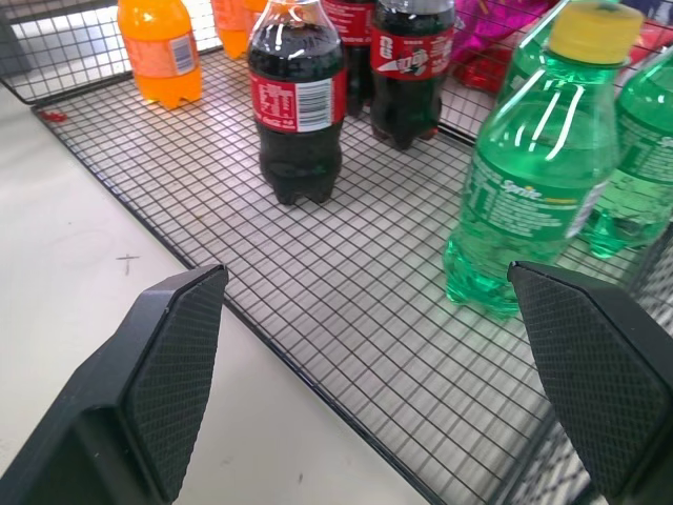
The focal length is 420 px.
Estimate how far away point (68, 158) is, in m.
0.343
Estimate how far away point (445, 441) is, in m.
0.199
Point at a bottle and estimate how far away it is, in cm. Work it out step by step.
Position in the image: (545, 149)
Edge pixels: (477, 136), (609, 174)
Size in the image = sqrt((609 - 477)^2 + (174 - 136)^2) = 137 px
Actual size ≈ 5.8 cm
Depth = focal length * actual size / size in the image = 420 * 5.8 / 137 = 17.8 cm
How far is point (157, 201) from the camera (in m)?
0.307
